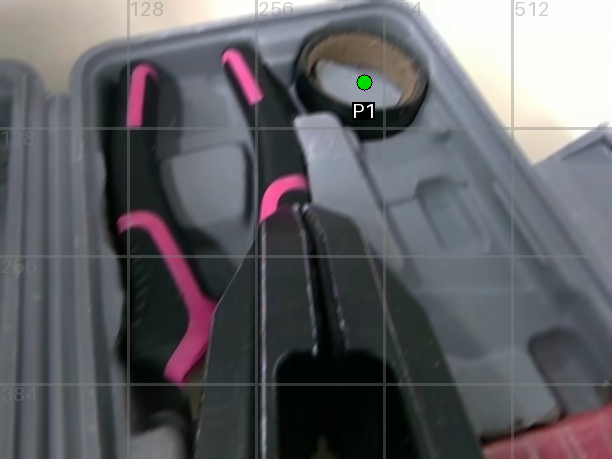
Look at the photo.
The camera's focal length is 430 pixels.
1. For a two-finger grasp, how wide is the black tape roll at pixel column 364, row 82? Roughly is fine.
0.04 meters
